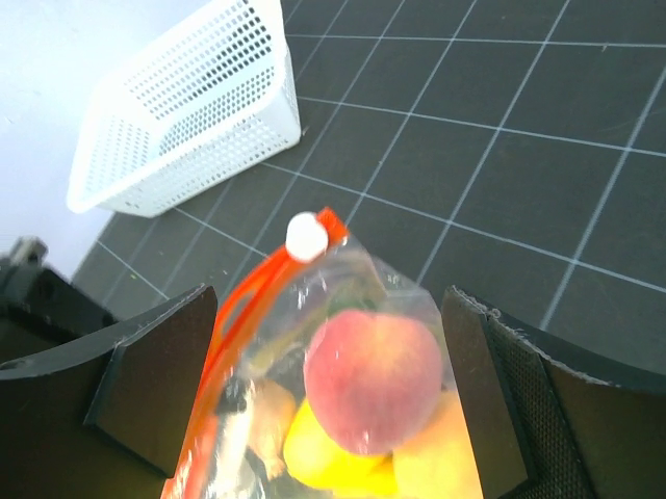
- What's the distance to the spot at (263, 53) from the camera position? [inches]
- 24.1 inches.
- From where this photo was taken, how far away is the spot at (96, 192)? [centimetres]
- 56.0 centimetres.
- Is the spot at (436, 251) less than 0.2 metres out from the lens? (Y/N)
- N.
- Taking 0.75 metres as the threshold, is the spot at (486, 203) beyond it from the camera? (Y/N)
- N.
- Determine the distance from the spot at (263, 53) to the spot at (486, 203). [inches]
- 16.8 inches.
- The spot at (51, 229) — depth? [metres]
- 0.648 metres.
